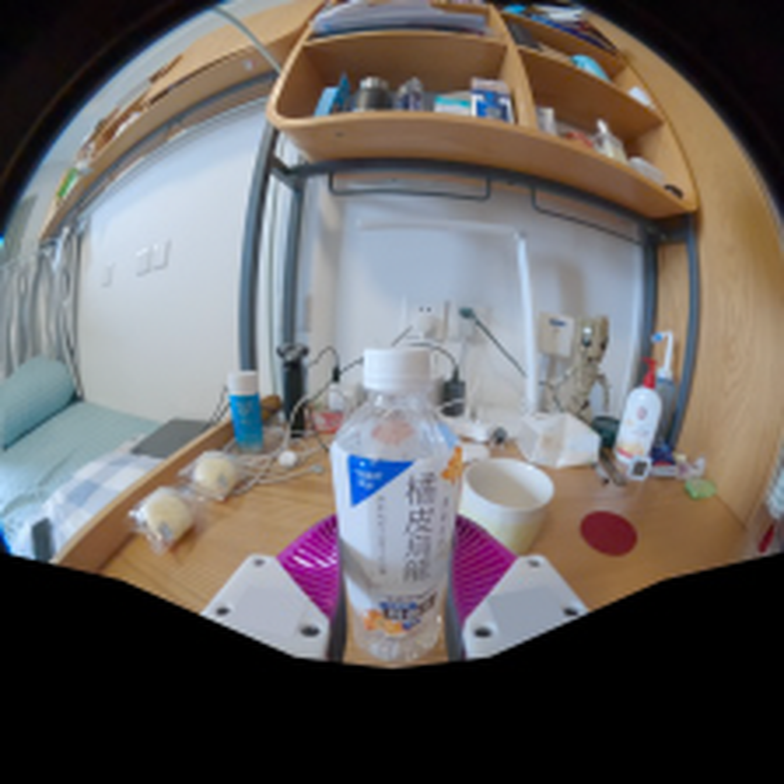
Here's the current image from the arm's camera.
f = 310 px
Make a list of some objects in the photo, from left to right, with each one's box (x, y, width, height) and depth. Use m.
- plastic wrapped bun: [133, 486, 63, 67], 0.219 m
- plastic wrapped bun: [192, 452, 50, 48], 0.309 m
- blue bottle: [228, 371, 34, 81], 0.389 m
- purple plastic basket: [276, 514, 64, 106], 0.095 m
- black cylindrical bottle: [276, 343, 32, 91], 0.467 m
- white paper cup: [458, 458, 95, 98], 0.293 m
- white tissue pack: [518, 413, 84, 56], 0.418 m
- dark red round coaster: [581, 511, 56, 45], 0.269 m
- white pump bottle: [616, 357, 46, 112], 0.389 m

